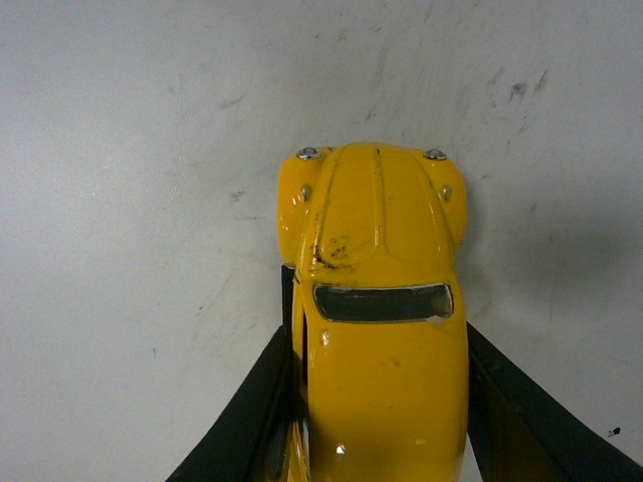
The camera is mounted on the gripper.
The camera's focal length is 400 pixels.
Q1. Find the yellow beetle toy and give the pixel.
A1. (x=377, y=302)

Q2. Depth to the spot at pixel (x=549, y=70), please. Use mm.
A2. I'd estimate 105 mm.

